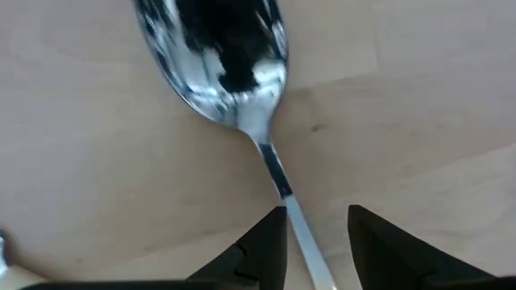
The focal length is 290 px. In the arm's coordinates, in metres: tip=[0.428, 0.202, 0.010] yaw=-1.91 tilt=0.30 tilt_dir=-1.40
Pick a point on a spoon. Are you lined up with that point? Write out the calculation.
Spoon: at (215, 39)
Where the gripper would land: (306, 205)
Error right in the image ~ -0.033 m
Error up in the image ~ 0.060 m
Image right, in the arm's axes = (cos(yaw), sin(yaw)) = (cos(-1.91), sin(-1.91)) = (-0.333, -0.943)
Image up, in the arm's axes = (-sin(yaw), cos(yaw)) = (0.943, -0.333)
Move = error right * image right + error up * image up = -0.033 * (-0.333, -0.943) + 0.060 * (0.943, -0.333) = (0.068, 0.011) m
Target = tip + move = (0.428, 0.202) + (0.068, 0.011) = (0.496, 0.213) m
Distance to move = sqrt(0.068**2 + 0.011**2) = 0.069 m
Lined up (within 0.02 m)? 0.069 >= 0.02, so no
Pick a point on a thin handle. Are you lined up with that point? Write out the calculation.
Thin handle: at (308, 245)
Where the gripper would land: (306, 205)
Error right in the image ~ 0.001 m
Error up in the image ~ -0.019 m
Image right, in the arm's axes = (cos(yaw), sin(yaw)) = (cos(-1.91), sin(-1.91)) = (-0.333, -0.943)
Image up, in the arm's axes = (-sin(yaw), cos(yaw)) = (0.943, -0.333)
Move = error right * image right + error up * image up = 0.001 * (-0.333, -0.943) + (-0.019) * (0.943, -0.333) = (-0.018, 0.005) m
Target = tip + move = (0.428, 0.202) + (-0.018, 0.005) = (0.410, 0.207) m
Distance to move = sqrt((-0.018)**2 + 0.005**2) = 0.019 m
Lined up (within 0.02 m)? 0.019 < 0.02, so yes
